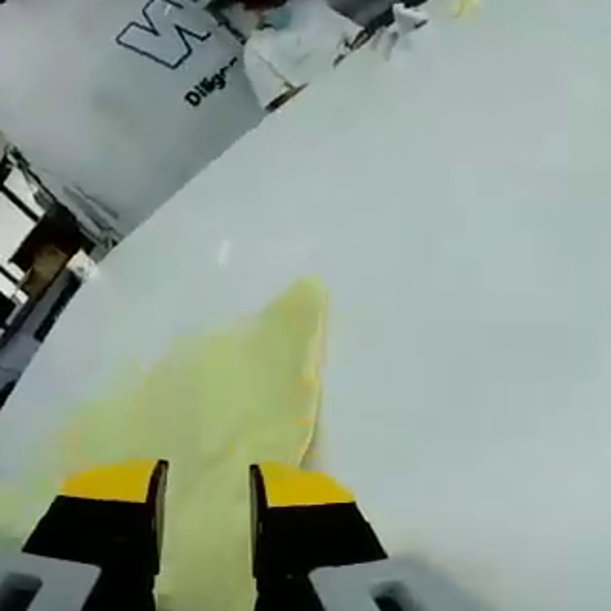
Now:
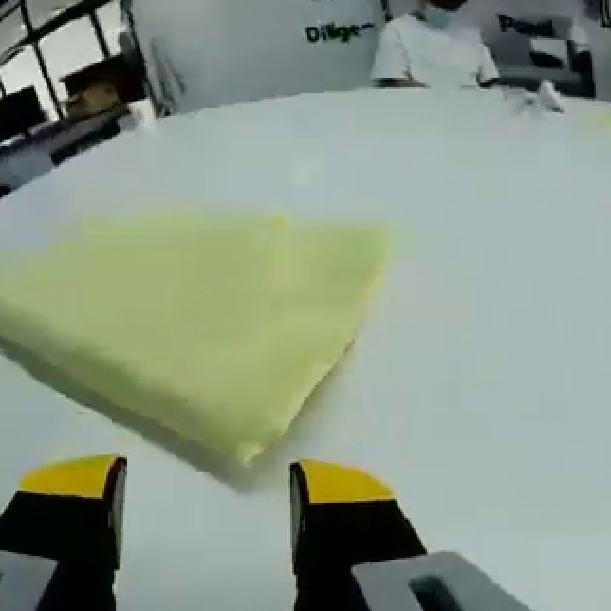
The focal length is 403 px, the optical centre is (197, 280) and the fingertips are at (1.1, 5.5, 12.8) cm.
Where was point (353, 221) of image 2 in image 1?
[285, 287]
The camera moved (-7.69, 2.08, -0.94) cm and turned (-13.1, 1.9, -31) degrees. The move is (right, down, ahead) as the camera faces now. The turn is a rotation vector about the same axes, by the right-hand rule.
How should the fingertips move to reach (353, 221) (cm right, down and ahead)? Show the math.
In image 1: (285, 287)
Lens distortion: too large to triangulate
Estimated depth ~ 32.7 cm
Right of the camera ~ 13.5 cm
Down from the camera ~ -5.1 cm
Offset = (right, down, depth) - fingertips = (13.5, -5.1, 32.7) - (1.1, 5.5, 12.8) = (12.4, -10.6, 19.9) cm
Between the fingers? no
